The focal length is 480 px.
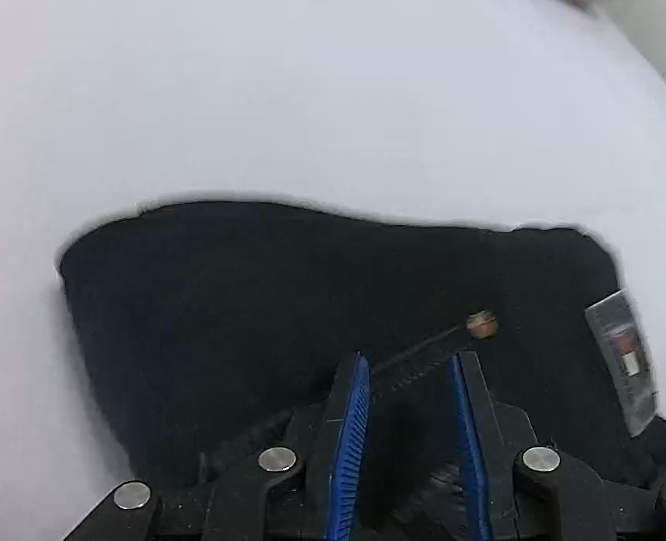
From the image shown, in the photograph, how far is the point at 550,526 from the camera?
2.44 inches

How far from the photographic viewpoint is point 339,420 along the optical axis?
9.3 centimetres

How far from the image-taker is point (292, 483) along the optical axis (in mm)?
78

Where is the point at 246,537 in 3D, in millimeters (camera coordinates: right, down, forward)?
(-14, 39, 63)

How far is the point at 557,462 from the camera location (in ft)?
0.24

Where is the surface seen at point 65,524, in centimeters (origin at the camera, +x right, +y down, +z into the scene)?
(-10.0, 9.0, 13.8)

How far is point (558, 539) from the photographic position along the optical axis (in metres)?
0.06

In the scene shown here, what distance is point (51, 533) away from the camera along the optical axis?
0.14 m

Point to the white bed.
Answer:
(187, 54)

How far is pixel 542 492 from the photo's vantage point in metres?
0.07

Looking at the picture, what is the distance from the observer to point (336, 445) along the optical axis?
0.09 metres
